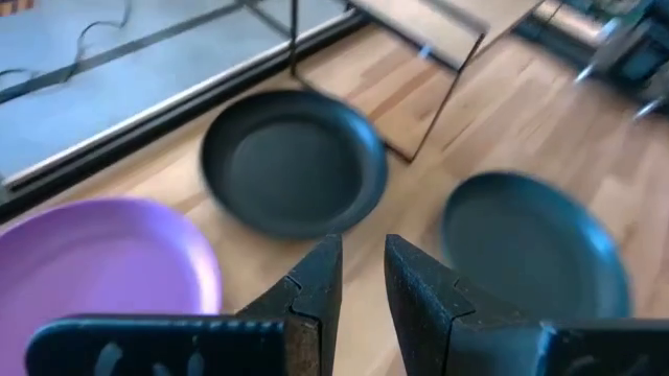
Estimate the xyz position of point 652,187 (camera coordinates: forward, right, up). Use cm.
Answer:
(45.4, 42.8, 0.4)

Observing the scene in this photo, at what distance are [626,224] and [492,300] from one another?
1.566 ft

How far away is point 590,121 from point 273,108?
0.475 meters

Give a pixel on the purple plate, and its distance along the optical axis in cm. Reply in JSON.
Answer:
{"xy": [99, 260], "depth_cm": 29.2}

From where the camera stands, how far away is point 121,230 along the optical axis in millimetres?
298

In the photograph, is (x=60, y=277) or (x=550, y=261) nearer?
(x=60, y=277)

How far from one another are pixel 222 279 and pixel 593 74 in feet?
2.172

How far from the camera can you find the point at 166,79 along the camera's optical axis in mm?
1572

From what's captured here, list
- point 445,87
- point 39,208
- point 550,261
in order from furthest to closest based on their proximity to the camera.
point 445,87 → point 550,261 → point 39,208

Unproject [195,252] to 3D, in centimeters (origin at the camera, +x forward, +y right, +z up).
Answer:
(30.0, -12.5, -5.5)

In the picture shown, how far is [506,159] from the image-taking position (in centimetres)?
44.0

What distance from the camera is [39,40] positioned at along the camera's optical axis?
158.2cm

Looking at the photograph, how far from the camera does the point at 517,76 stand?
1.787 feet

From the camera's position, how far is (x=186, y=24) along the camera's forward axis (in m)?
1.815

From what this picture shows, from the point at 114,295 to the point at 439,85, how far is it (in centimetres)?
47.1

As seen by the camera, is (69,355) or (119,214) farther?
(119,214)

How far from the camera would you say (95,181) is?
1.086 feet

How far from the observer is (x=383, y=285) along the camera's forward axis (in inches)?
12.65
